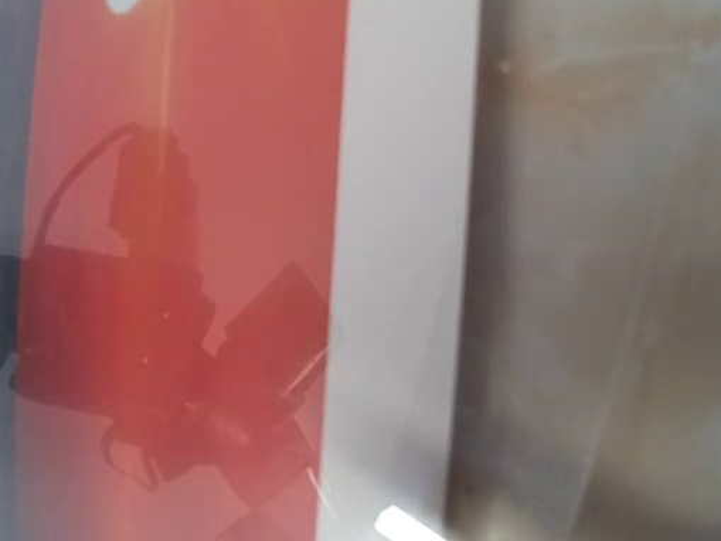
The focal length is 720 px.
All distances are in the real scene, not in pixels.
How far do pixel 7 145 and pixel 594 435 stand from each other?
19.2cm

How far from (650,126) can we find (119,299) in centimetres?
13.5

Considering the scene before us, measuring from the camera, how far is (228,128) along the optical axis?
0.480 ft

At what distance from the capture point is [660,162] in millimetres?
86

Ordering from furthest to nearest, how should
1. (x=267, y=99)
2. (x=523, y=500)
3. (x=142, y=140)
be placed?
(x=142, y=140), (x=267, y=99), (x=523, y=500)

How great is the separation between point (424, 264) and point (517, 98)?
3.1 cm

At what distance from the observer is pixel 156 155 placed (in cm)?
16.4

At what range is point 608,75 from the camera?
0.09 meters

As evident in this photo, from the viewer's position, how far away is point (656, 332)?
0.09 meters

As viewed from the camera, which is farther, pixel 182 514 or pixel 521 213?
pixel 182 514

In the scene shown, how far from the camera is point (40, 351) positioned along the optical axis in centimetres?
20.2

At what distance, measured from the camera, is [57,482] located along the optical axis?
202 millimetres

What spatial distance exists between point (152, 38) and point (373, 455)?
4.24 inches

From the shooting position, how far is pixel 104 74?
0.581ft

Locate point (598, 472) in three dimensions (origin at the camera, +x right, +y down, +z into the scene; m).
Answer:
(0.034, 0.029, 0.100)

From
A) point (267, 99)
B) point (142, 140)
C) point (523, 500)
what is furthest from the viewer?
point (142, 140)

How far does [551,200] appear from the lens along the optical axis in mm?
96

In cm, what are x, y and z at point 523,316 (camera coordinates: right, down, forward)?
(2.3, 0.7, 10.3)

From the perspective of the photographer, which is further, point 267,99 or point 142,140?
point 142,140

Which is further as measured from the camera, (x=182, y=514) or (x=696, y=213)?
(x=182, y=514)

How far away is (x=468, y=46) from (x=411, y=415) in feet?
0.20

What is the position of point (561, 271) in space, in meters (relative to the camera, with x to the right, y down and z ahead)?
(0.027, 0.000, 0.096)

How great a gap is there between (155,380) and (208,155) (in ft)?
0.18
